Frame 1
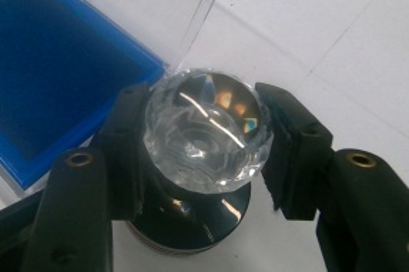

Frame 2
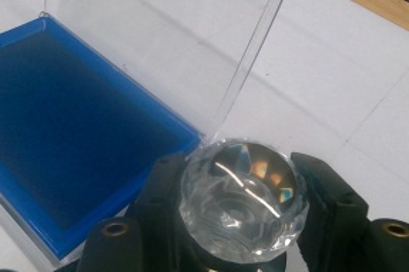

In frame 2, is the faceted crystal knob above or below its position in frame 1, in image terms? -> Below.
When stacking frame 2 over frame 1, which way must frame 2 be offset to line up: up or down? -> Up.
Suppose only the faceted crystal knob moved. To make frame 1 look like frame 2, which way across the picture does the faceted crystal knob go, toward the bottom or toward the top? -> Toward the bottom.
